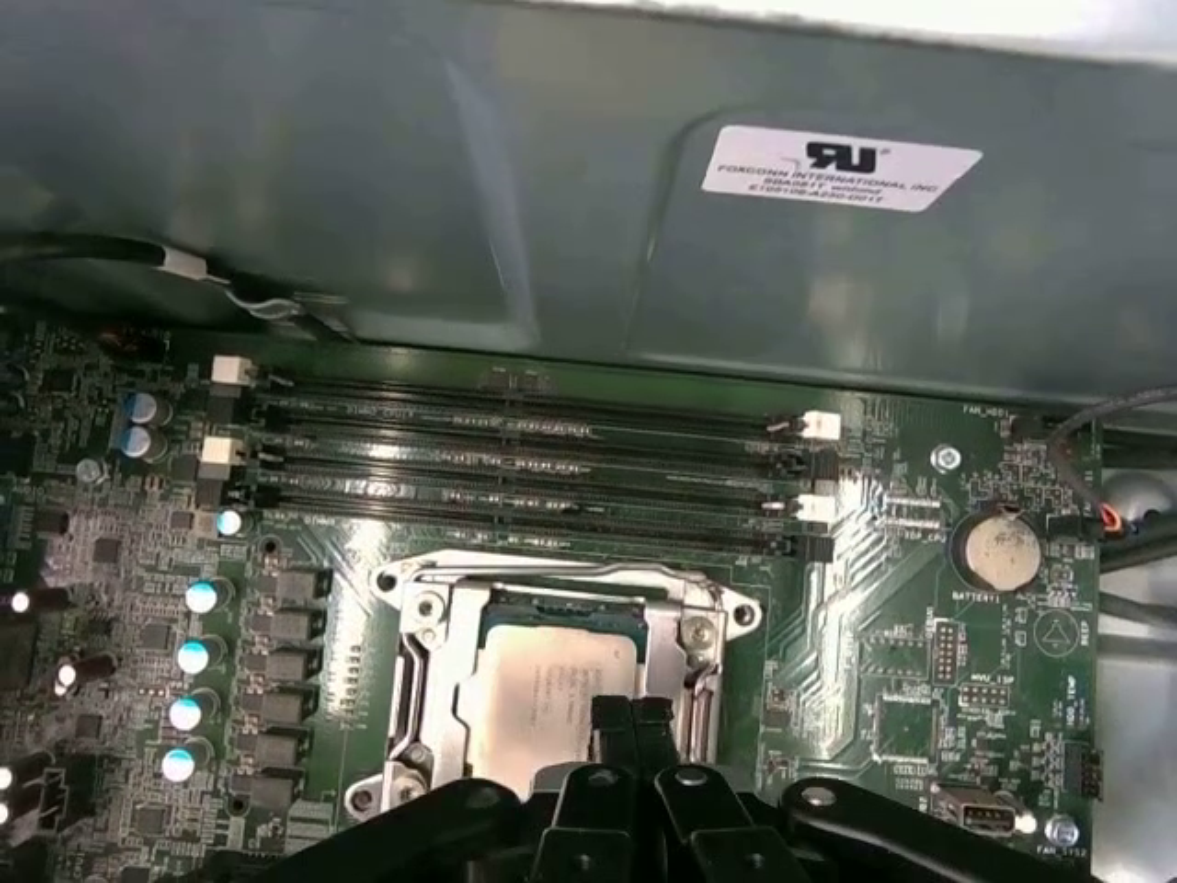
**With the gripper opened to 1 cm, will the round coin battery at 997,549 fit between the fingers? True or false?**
False.

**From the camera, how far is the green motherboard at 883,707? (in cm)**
I'd estimate 19.1 cm.

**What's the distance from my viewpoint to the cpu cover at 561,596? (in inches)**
Close to 7.4 in.

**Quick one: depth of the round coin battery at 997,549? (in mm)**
That's 189 mm.

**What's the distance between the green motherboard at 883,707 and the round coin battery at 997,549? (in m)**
Somewhere around 0.051 m.

